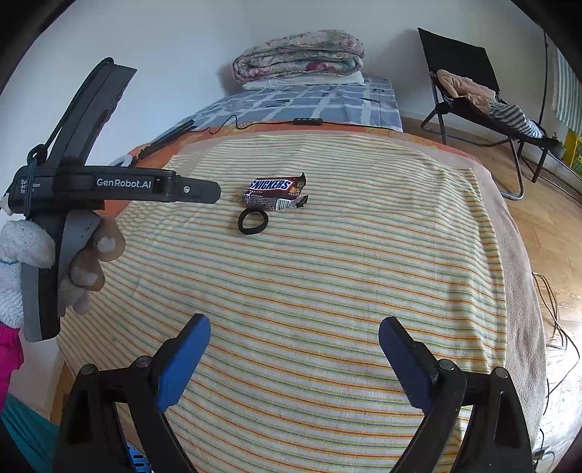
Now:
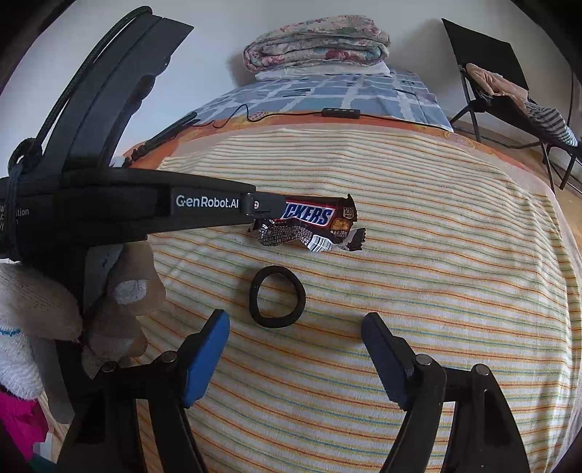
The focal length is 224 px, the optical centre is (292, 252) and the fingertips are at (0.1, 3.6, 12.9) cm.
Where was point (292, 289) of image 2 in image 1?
[261, 218]
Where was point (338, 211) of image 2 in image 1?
[294, 183]
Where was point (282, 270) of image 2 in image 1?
[256, 208]
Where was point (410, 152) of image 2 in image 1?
[348, 146]
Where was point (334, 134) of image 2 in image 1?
[296, 138]
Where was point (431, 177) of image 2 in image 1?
[358, 160]
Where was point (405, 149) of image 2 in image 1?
[345, 144]
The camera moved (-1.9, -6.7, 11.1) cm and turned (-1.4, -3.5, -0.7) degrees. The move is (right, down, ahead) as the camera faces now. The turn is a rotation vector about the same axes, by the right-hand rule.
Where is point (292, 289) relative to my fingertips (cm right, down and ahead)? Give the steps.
Same point in image 1: (261, 218)
Lens distortion: small
Corrected for the turn = (261, 218) rotated by (1.4, 3.5, 0.7) degrees = (275, 212)
Disparity in y = 212 − 289 = -77 px
Pixels from centre = 212 − 252 = -40 px
Depth = (focal length × move down − pixels from centre × move ahead) ÷ disparity = (224 × (-6.7) − (-40) × 11.1) ÷ (-77) = (-1500.8 − (-444)) ÷ (-77) = -1056.8 ÷ (-77) = 13.7 cm
Right of the camera = (x − centre x) × depth ÷ focal length = (292 − 292) × 13.7 ÷ 224 = 0.0 cm
Down from the camera = (y − centre y) × depth ÷ focal length = (289 − 252) × 13.7 ÷ 224 = 2.3 cm
From the fingertips = (right, down, depth) − fingertips = (0.0, 2.3, 13.7) − (0.1, 3.6, 12.9) = (-0.1, -1.3, 0.8) cm
Between the fingers? maybe
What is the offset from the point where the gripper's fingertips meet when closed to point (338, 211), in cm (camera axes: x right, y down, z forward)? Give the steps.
Same point in image 1: (294, 183)
Lens distortion: too large to triangulate
Depth ≈ 14.5 cm
Right of the camera = (x − centre x) × depth ÷ focal length = (338 − 292) × 14.5 ÷ 224 = 3.0 cm
Down from the camera = (y − centre y) × depth ÷ focal length = (211 − 252) × 14.5 ÷ 224 = -2.7 cm
From the fingertips = (right, down, depth) − fingertips = (3.0, -2.7, 14.5) − (0.1, 3.6, 12.9) = (2.9, -6.3, 1.6) cm
Between the fingers? no
